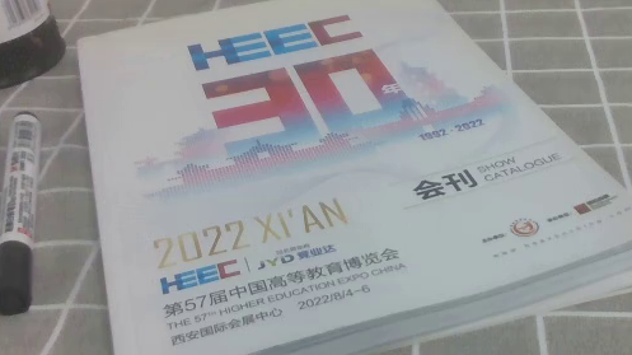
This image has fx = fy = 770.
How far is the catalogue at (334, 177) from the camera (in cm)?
34.6
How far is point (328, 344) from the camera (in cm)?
27.8
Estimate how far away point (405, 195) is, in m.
0.33
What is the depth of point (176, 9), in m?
0.52
